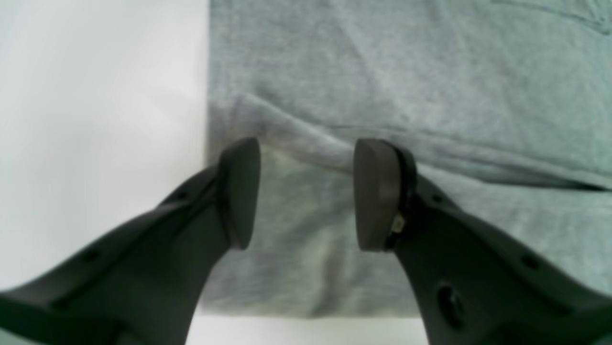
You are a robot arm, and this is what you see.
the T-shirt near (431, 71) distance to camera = 0.21 m
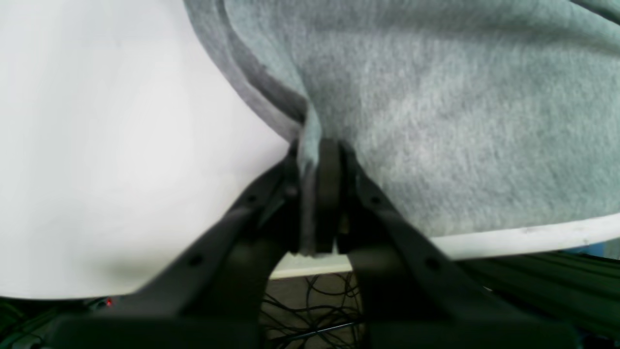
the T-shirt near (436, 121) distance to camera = 0.14 m
